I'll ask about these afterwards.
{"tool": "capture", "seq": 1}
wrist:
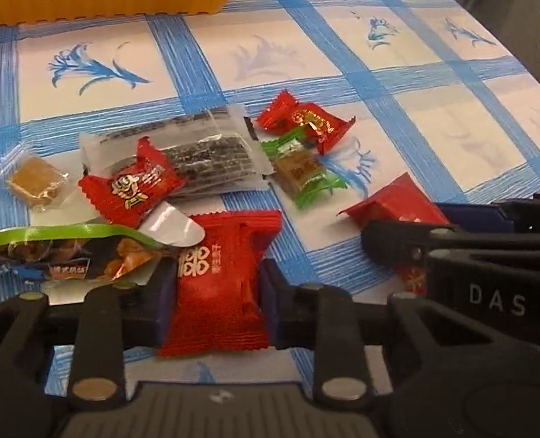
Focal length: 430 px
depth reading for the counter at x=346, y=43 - 12.1 inches
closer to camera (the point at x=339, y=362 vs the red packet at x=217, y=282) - The point at x=339, y=362
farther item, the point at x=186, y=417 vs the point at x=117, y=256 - The point at x=117, y=256
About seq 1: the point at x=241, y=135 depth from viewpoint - 8.2 inches
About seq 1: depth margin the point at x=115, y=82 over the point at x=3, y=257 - 3.9 inches
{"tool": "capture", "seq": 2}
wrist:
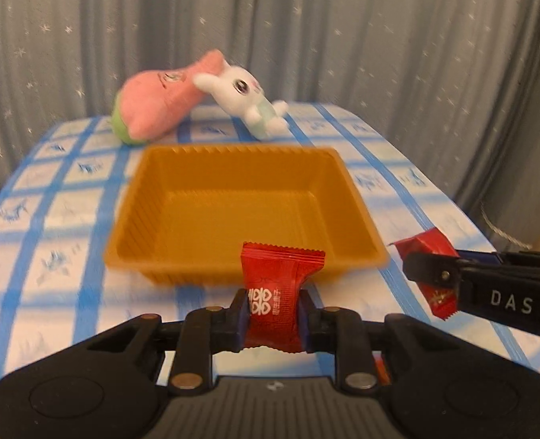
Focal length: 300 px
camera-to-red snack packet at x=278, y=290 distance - 5.5 inches
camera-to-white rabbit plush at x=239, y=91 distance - 19.0 inches
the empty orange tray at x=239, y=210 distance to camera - 15.8 inches
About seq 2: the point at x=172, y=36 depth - 26.4 inches
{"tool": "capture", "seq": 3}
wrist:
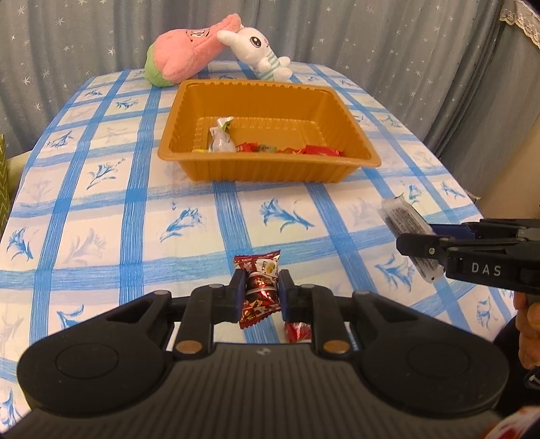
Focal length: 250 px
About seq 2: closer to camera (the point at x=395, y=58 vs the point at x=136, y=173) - The point at x=136, y=173
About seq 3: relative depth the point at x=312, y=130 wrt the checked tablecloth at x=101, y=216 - 6.4 inches
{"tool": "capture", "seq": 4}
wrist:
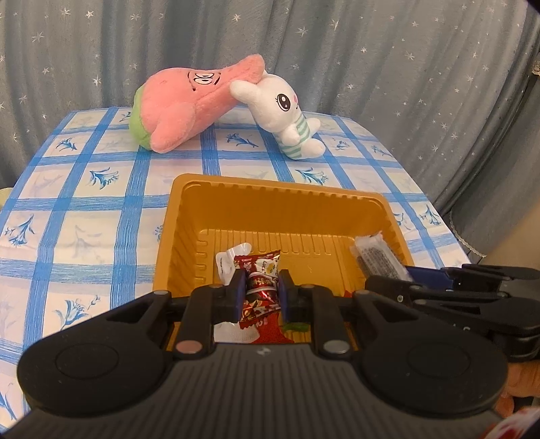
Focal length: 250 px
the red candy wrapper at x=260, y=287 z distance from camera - 5.7 inches
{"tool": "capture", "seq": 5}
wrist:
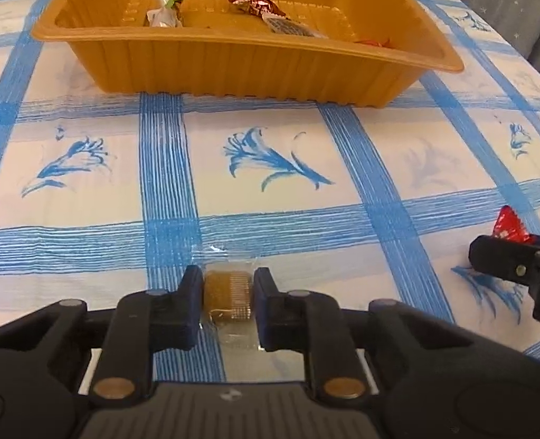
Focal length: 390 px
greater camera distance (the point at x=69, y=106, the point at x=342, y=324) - The point at x=69, y=106
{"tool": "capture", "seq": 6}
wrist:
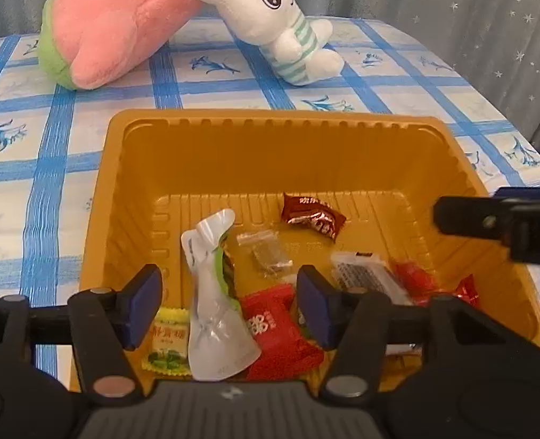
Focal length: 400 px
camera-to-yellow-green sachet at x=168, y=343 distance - 8.7 inches
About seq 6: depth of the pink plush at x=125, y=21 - 12.9 inches
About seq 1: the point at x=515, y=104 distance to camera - 12.7 inches
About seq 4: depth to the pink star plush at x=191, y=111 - 13.6 inches
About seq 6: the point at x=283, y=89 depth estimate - 17.3 inches
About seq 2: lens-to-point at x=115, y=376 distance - 2.2 inches
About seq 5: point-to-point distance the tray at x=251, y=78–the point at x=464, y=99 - 8.1 inches
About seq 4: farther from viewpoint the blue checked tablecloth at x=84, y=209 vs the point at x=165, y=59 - The point at x=165, y=59
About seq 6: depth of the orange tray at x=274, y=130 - 11.4 inches
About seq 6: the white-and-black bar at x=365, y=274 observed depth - 10.1 inches
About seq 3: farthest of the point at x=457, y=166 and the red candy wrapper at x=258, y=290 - The point at x=457, y=166
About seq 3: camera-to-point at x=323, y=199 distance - 12.9 inches
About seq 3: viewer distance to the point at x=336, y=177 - 13.3 inches
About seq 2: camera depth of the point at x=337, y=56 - 30.2 inches
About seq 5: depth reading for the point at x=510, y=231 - 7.0 inches
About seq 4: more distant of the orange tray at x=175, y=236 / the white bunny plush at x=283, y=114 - The white bunny plush
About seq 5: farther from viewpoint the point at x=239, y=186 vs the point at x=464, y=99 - The point at x=464, y=99
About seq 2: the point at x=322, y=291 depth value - 12.5 inches
